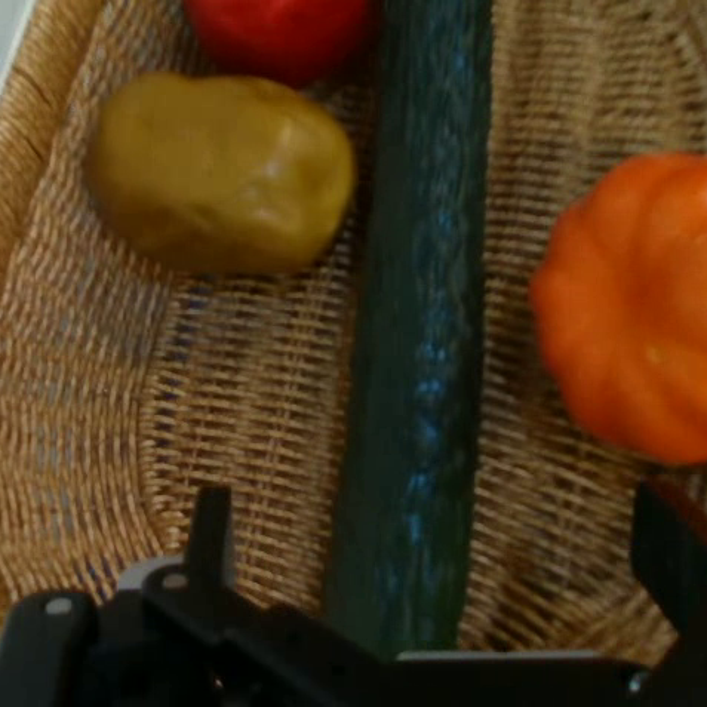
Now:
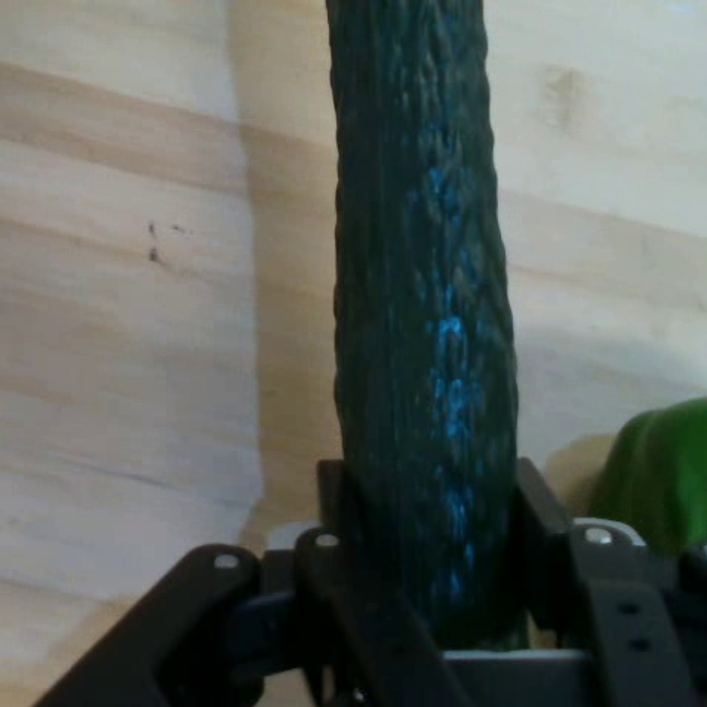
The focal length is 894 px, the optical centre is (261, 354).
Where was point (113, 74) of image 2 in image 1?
out of view
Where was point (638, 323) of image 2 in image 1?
out of view
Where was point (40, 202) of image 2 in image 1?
out of view
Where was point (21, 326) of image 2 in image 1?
out of view
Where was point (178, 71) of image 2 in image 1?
out of view
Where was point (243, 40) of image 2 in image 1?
out of view
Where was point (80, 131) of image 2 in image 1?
out of view
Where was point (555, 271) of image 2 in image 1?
out of view
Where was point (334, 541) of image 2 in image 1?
on the gripper
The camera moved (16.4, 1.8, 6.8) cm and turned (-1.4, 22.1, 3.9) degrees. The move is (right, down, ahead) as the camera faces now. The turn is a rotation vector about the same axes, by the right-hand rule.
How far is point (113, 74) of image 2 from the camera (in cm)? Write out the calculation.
Same point in image 1: out of view, so can't triangulate
Depth: about 26.9 cm
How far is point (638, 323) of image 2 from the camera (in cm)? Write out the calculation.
Same point in image 1: out of view, so can't triangulate
Depth: about 26.1 cm
